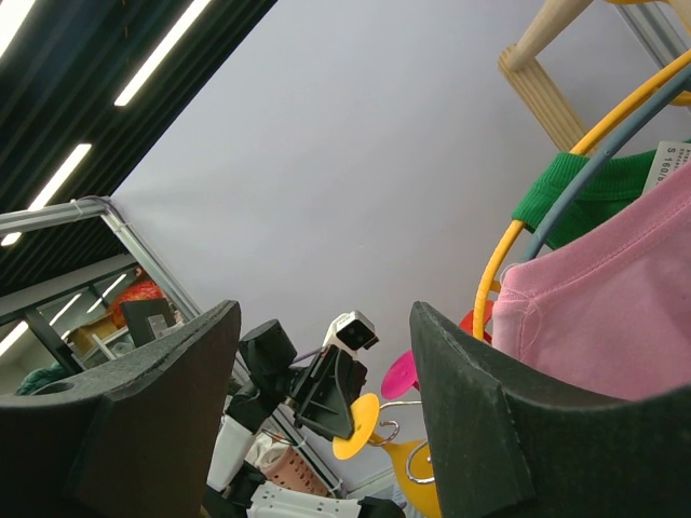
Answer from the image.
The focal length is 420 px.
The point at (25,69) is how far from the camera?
Approximately 199.8 cm.
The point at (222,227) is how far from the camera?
Approximately 93.9 cm.
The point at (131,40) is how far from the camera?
Approximately 233.6 cm.
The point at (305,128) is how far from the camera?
Approximately 83.3 cm.
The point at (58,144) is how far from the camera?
Approximately 263.0 cm.
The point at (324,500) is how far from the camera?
Approximately 69.0 cm.
